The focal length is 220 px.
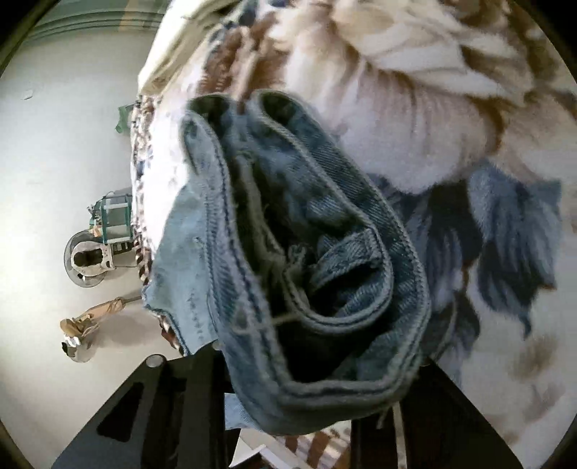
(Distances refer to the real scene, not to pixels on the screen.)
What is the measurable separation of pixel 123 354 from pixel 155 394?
2.298m

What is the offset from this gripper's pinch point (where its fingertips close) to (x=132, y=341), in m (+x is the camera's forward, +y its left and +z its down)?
(1.432, 1.449, 0.878)

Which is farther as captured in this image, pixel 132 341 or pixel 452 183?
pixel 132 341

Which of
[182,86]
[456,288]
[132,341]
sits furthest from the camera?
[132,341]

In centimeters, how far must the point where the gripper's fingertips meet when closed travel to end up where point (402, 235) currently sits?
7.7

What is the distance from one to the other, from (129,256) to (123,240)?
0.221m

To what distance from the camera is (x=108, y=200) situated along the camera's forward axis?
3.683ft

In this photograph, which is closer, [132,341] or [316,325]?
[316,325]

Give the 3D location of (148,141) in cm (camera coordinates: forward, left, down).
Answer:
(39.0, 31.4, -23.3)

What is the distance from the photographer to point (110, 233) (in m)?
1.146

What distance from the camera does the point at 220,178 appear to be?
0.089 m

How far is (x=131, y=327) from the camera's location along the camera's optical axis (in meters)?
1.554

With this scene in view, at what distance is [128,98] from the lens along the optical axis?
3.996 feet

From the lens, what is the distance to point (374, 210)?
3.59 inches

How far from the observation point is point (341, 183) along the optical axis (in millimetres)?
100

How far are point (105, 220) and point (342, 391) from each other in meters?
1.610

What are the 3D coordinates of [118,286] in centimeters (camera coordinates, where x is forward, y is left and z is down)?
(137.8, 135.4, 34.4)

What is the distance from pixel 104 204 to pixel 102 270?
503 mm

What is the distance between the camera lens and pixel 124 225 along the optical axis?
1.252 m

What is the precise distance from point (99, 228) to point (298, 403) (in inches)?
61.62

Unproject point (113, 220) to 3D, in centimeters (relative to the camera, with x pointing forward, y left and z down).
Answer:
(116.6, 118.2, -16.4)

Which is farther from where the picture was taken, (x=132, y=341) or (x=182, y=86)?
(x=132, y=341)

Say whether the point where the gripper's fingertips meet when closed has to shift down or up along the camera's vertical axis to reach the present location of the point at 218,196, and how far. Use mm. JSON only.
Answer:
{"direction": "up", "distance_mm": 56}

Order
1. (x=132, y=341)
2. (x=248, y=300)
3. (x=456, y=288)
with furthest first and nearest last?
1. (x=132, y=341)
2. (x=456, y=288)
3. (x=248, y=300)

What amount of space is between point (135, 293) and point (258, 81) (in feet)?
6.233

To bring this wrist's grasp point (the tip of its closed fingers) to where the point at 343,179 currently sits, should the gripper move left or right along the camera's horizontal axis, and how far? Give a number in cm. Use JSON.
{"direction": "right", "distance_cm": 2.6}

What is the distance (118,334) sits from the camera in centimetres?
145.6
